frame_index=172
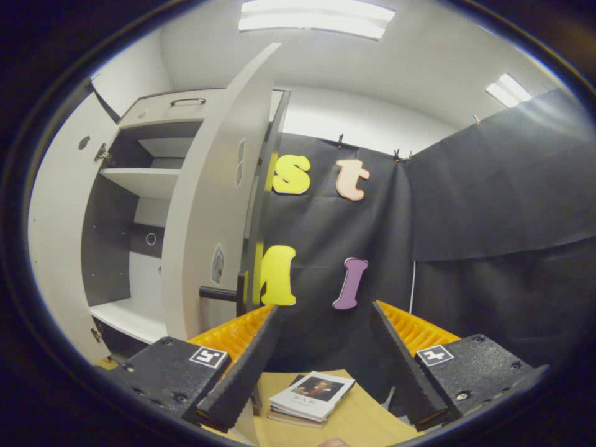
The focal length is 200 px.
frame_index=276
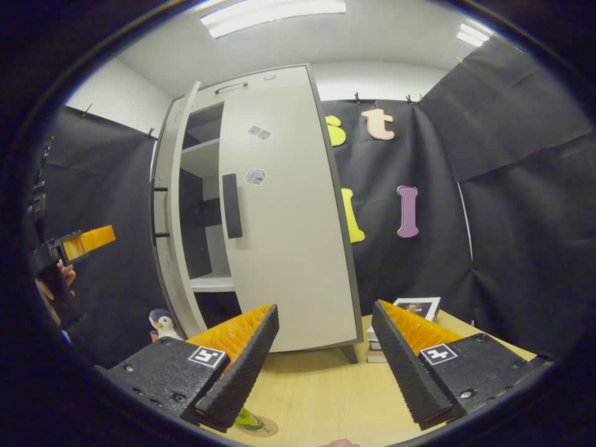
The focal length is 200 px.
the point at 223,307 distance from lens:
767 millimetres
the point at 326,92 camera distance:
1059 millimetres
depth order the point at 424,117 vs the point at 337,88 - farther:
The point at 337,88
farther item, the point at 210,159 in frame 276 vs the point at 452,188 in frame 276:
The point at 452,188 in frame 276
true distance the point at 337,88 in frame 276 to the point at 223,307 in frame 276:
1609 millimetres
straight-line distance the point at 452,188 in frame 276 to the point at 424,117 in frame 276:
534 millimetres
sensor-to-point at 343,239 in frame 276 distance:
416 millimetres
